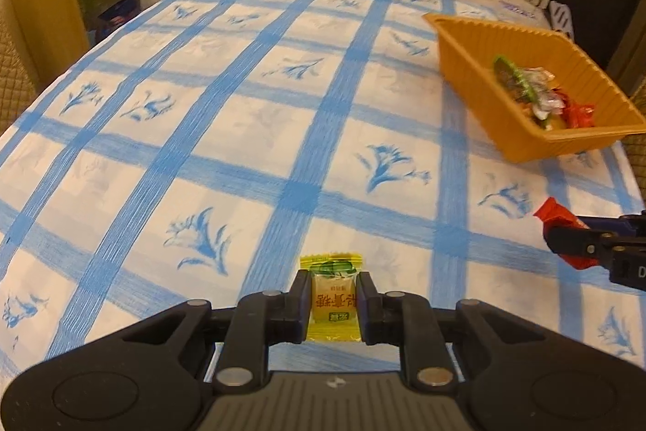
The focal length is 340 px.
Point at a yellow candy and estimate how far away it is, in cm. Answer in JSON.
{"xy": [334, 300], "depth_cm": 14.8}
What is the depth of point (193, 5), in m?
0.47
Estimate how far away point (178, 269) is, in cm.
21.7
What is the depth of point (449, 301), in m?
0.22
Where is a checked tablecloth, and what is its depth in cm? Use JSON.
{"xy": [234, 98], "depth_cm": 32.7}
